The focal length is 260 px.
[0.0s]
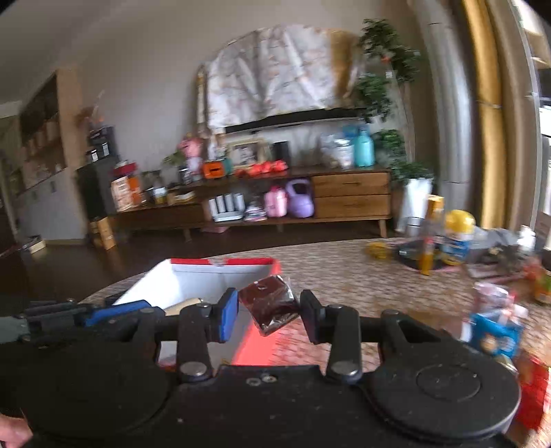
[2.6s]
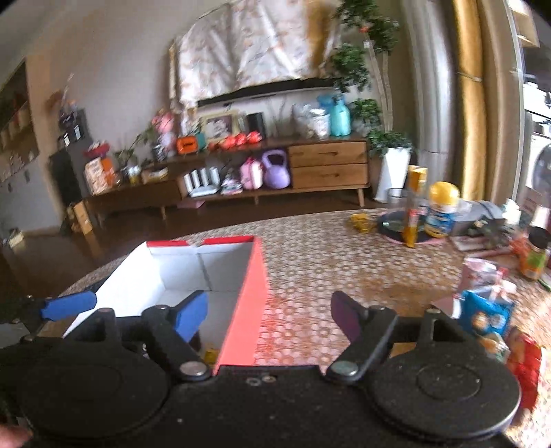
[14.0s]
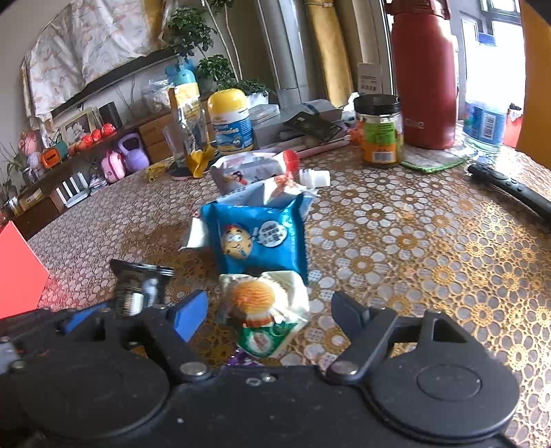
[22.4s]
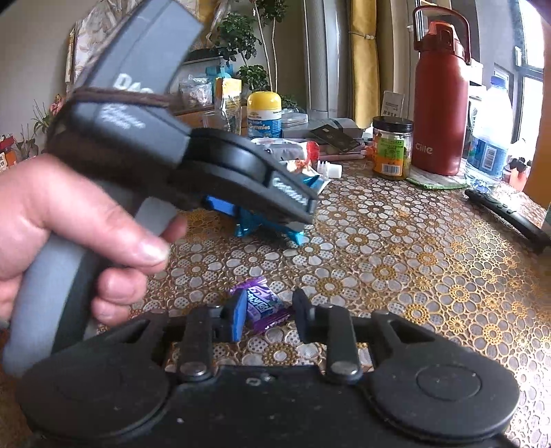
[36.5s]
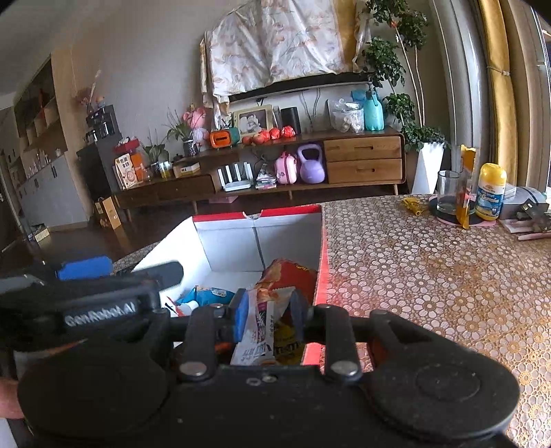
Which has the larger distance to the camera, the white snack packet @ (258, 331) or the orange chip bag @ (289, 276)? the orange chip bag
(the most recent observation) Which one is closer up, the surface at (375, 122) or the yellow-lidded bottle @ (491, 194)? the yellow-lidded bottle @ (491, 194)
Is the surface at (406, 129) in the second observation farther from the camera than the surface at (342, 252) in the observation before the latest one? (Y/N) Y
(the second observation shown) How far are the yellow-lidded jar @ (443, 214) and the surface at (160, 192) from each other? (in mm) 1878 mm
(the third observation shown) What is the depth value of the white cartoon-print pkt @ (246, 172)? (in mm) 217 mm
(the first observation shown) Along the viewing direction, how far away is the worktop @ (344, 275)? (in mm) 489 mm
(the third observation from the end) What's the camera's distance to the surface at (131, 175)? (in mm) 486 mm
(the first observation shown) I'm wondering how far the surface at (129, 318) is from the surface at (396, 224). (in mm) 1743 mm
